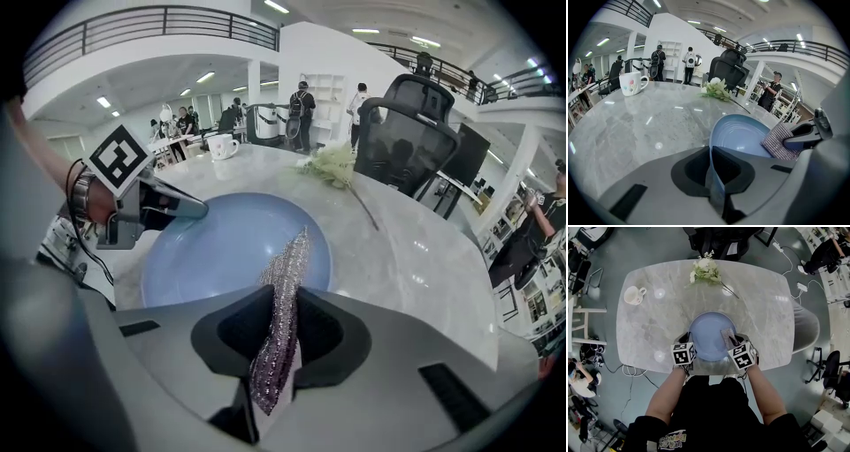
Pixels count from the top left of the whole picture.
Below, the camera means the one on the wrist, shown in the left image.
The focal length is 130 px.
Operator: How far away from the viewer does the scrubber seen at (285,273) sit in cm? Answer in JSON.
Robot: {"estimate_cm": 10.0}
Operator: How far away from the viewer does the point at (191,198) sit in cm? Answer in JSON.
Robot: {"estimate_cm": 19.3}
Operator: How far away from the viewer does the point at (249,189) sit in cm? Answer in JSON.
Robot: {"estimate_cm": 32.8}
